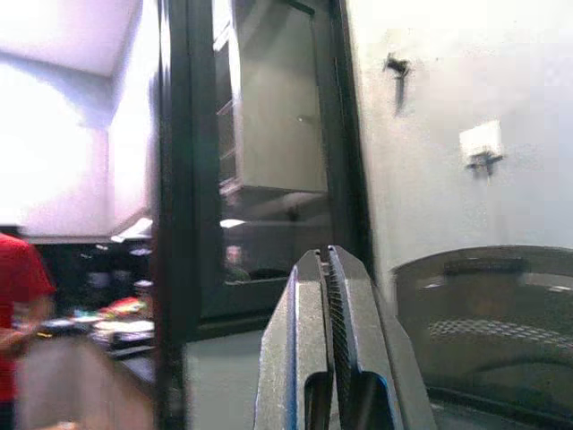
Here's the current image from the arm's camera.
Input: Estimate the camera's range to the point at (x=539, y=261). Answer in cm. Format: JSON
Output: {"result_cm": 61.0}
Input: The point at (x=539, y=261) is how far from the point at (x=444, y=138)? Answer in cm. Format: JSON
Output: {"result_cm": 41.0}
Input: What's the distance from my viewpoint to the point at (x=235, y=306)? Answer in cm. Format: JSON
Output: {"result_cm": 79.5}
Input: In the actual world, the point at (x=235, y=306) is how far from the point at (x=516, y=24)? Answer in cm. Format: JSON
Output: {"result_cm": 88.4}
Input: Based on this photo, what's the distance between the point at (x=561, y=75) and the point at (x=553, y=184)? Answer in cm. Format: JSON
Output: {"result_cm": 22.1}
